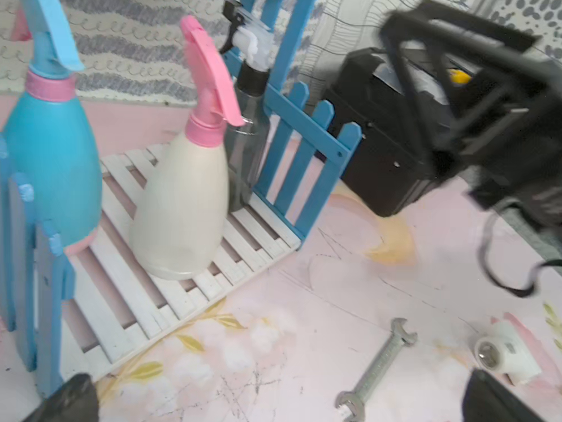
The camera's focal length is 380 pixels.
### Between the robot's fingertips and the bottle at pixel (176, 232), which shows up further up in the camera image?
The bottle at pixel (176, 232)

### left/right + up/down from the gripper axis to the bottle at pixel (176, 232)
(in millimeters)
Left by 91 millimeters, down by 102 millimeters

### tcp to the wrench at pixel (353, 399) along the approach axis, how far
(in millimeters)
167 millimeters

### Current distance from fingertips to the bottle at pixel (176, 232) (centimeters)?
25.4 centimeters

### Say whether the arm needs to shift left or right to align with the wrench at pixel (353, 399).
Right

